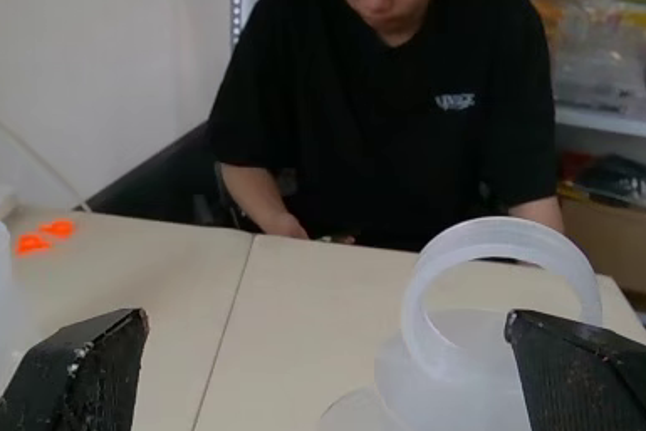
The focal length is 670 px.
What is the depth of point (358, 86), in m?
0.887
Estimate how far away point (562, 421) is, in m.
0.088
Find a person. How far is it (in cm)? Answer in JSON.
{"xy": [401, 91], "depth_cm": 88.0}
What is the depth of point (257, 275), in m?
0.686
